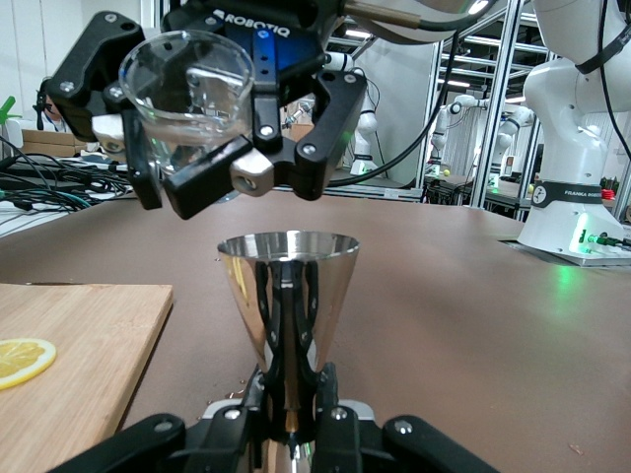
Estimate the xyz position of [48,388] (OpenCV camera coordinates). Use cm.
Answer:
(-16.1, 8.8, 22.6)

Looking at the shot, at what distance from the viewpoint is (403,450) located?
101mm

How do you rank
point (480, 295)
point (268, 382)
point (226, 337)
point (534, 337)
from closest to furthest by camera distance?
point (268, 382) < point (226, 337) < point (534, 337) < point (480, 295)

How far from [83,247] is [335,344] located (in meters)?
0.413

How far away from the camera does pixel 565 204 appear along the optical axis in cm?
74.7

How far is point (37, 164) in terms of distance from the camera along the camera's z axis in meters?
0.993

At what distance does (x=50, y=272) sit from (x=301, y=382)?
0.444 m

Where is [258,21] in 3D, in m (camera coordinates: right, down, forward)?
(-0.034, -0.123, 0.213)

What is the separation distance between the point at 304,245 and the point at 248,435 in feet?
0.216

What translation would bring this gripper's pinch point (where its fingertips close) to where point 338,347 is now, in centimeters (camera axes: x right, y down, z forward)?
(2.8, 3.3, 17.7)

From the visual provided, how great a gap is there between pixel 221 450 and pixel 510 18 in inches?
63.98

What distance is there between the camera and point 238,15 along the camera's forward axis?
0.695 ft

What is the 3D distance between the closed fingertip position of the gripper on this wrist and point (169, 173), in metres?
0.115

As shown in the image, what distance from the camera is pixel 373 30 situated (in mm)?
247

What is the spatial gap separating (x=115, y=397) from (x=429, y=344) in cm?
26.5

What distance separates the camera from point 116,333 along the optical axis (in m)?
0.295

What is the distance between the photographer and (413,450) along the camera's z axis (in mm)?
99

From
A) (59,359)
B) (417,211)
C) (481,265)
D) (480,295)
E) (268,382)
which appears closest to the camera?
(268,382)

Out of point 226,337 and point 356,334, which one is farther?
point 356,334

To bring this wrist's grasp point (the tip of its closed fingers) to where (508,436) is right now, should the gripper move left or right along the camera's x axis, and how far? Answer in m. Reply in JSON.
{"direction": "right", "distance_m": 0.135}

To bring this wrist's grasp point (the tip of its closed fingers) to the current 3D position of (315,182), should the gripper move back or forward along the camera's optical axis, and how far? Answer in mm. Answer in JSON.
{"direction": "forward", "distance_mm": 20}

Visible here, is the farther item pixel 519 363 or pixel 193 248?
pixel 193 248

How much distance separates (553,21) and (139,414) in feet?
2.338

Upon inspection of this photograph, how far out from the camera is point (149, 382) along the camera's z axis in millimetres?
266

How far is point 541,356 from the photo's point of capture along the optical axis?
361mm

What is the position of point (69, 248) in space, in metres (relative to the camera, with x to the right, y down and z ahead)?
(-0.350, 0.011, 0.532)

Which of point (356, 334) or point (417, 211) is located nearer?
point (356, 334)
